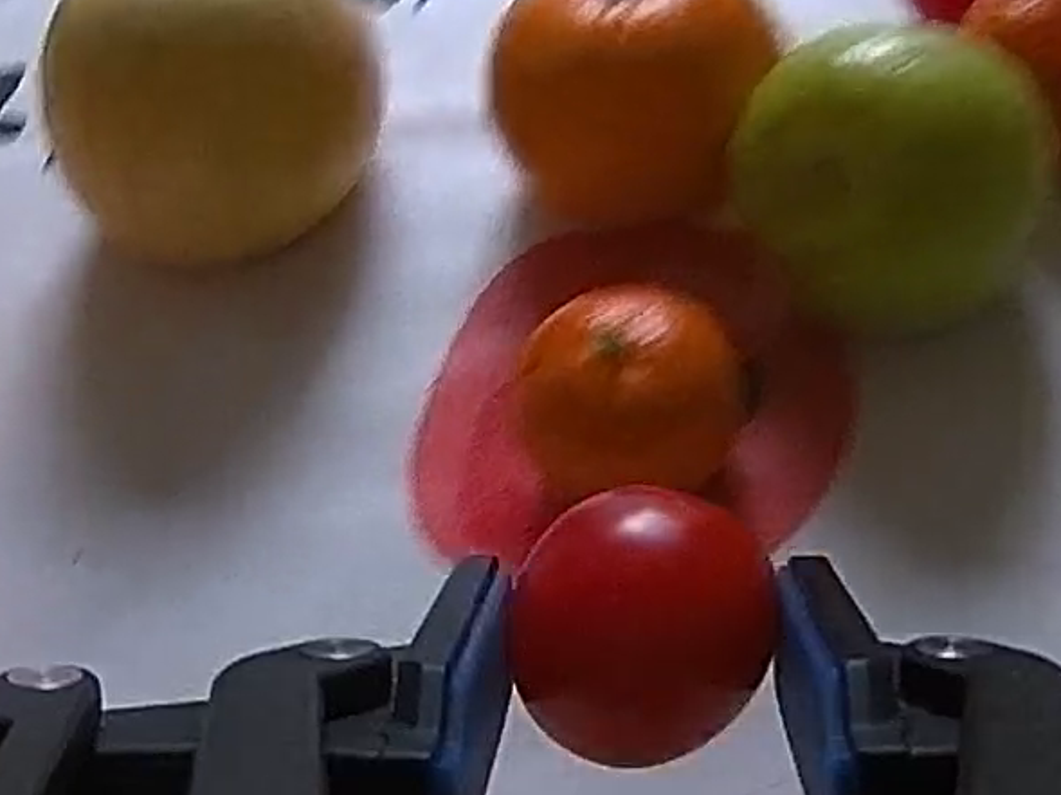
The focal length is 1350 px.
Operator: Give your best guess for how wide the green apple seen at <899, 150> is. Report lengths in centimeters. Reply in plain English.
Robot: To grasp the green apple seen at <899, 150>, the gripper must open about 5.2 centimeters.
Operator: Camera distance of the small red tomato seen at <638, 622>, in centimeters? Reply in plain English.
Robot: From where the picture was taken, the small red tomato seen at <638, 622> is about 12.6 centimeters away.
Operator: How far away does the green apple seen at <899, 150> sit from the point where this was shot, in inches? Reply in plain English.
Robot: Relative to the camera, the green apple seen at <899, 150> sits at a depth of 8.4 inches.
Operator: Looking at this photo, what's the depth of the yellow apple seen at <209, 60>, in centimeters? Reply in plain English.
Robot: The yellow apple seen at <209, 60> sits 24.3 centimeters from the camera.
